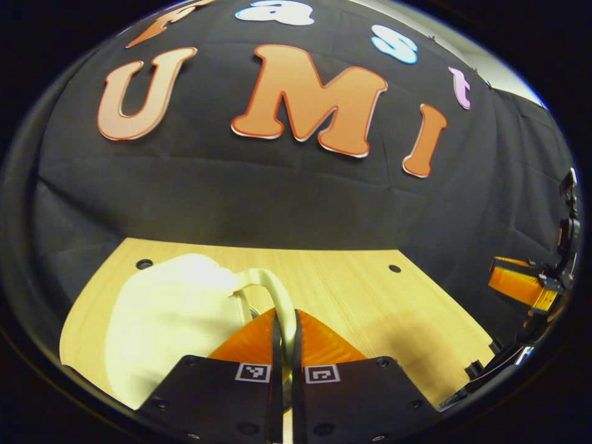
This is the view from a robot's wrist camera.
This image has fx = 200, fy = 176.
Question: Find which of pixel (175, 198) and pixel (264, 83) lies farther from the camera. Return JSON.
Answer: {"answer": "pixel (175, 198)"}

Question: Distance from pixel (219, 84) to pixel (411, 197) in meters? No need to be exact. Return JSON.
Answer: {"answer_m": 0.78}

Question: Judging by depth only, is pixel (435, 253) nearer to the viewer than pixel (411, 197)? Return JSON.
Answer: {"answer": false}

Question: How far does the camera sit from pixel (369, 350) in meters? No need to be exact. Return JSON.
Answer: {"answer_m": 0.36}

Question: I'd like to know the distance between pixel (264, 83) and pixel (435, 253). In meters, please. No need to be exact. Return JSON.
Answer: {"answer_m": 1.16}

